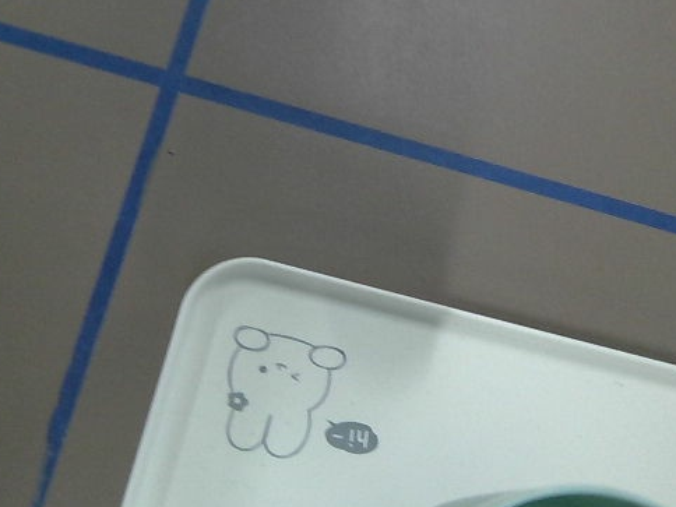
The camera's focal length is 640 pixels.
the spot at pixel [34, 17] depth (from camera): 13.5 inches.
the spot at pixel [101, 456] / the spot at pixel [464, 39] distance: 11.7 inches.
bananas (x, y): Not visible.
